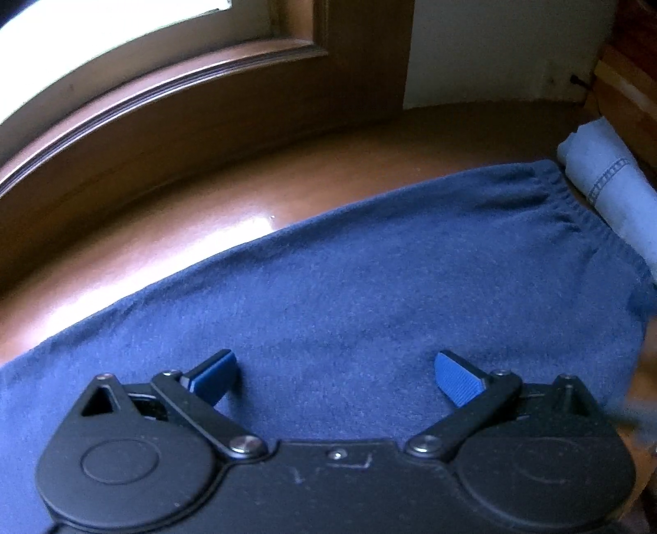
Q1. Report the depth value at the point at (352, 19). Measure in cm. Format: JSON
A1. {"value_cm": 19.3}

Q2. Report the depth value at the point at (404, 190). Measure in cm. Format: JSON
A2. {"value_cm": 18.4}

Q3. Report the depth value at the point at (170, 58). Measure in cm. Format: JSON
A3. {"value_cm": 22.3}

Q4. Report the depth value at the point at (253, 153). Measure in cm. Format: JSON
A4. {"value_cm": 25.2}

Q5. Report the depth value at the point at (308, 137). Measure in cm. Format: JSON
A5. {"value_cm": 26.6}

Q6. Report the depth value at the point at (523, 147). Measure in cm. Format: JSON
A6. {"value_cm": 26.9}

